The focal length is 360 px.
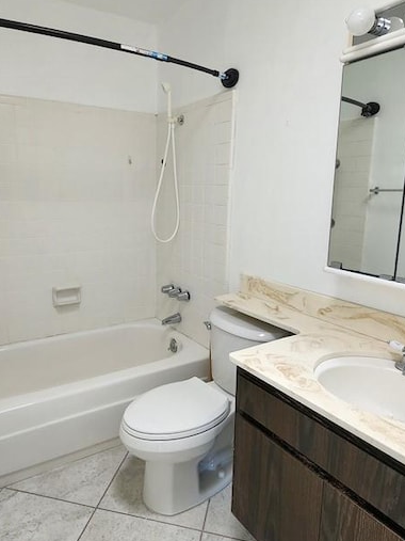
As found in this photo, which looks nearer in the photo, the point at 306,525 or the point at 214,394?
the point at 306,525

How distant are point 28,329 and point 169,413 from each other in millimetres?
1269

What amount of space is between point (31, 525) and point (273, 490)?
3.37ft

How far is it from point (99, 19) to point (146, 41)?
33 centimetres

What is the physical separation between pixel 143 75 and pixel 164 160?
67cm

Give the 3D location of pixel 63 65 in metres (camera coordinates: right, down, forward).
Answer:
(-0.85, -1.25, 2.13)

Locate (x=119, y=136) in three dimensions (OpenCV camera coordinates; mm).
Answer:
(-561, -906, 2388)

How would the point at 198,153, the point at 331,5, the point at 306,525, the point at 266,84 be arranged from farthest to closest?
the point at 198,153, the point at 266,84, the point at 331,5, the point at 306,525

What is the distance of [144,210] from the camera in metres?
2.58

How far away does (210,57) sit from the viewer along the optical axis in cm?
197

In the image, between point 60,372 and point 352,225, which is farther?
point 60,372

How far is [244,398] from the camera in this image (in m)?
1.23

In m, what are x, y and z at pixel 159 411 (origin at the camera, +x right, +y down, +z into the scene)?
(-0.18, 0.57, 1.50)

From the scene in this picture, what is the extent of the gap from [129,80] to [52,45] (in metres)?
0.50

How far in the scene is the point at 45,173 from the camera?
2.18 metres

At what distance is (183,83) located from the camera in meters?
2.19

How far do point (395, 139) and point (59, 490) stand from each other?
6.45ft

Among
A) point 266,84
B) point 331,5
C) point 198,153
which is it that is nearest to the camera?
point 331,5

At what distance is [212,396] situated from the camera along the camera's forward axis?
63.9 inches

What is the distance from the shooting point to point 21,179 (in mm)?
2109

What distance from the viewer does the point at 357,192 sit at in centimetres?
135

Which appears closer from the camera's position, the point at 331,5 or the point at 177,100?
the point at 331,5

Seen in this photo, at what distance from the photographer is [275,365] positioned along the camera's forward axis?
3.75ft
